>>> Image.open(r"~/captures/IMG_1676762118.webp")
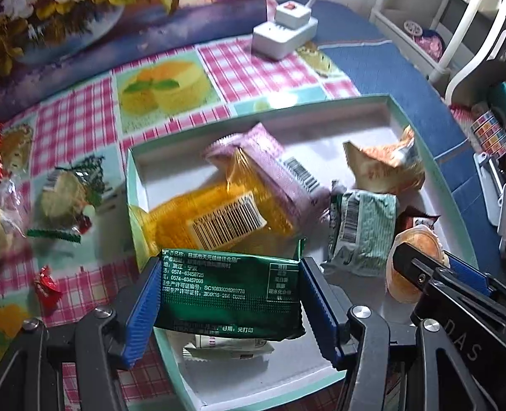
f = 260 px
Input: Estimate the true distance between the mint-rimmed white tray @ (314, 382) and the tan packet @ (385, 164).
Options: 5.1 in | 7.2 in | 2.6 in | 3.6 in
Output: 7.2 in
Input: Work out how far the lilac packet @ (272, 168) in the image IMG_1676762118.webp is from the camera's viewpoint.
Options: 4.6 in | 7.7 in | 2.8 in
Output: 7.7 in
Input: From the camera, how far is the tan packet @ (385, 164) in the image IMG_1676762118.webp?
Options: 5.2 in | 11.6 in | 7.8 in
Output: 7.8 in
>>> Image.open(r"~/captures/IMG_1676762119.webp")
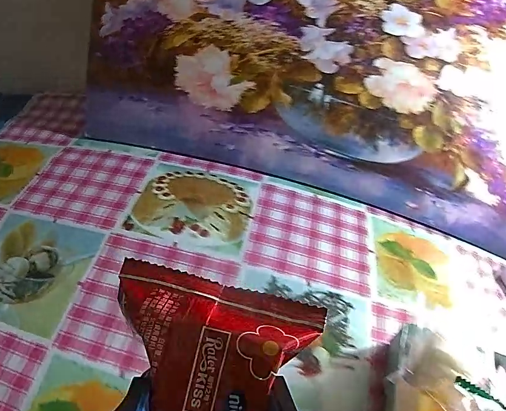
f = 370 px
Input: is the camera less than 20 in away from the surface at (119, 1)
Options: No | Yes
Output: Yes
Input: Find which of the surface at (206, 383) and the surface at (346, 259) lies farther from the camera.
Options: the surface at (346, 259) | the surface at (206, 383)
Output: the surface at (346, 259)
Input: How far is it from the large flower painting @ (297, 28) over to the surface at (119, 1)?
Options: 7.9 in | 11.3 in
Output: 7.9 in
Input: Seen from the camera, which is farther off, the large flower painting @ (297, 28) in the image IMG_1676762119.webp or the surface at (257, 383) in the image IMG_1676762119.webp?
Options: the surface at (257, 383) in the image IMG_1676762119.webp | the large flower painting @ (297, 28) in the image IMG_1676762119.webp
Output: the large flower painting @ (297, 28) in the image IMG_1676762119.webp
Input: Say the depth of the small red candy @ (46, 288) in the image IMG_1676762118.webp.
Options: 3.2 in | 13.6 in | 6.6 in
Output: 6.6 in
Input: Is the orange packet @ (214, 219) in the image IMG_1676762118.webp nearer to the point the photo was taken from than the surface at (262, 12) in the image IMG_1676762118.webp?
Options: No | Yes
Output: Yes
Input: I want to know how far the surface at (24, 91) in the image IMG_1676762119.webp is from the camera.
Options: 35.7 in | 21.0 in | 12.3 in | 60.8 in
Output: 21.0 in
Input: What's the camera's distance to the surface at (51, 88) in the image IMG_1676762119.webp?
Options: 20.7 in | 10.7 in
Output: 20.7 in
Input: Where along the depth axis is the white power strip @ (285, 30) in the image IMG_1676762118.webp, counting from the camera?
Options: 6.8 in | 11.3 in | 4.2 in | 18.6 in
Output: 11.3 in
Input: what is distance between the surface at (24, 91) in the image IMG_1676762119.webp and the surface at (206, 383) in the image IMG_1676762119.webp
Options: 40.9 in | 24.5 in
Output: 24.5 in
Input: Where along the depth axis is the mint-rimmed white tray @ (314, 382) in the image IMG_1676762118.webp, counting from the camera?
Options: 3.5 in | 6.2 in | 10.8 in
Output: 6.2 in
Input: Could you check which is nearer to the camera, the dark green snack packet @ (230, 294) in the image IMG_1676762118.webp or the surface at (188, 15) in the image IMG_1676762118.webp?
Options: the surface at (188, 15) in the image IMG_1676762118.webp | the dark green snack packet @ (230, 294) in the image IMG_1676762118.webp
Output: the dark green snack packet @ (230, 294) in the image IMG_1676762118.webp
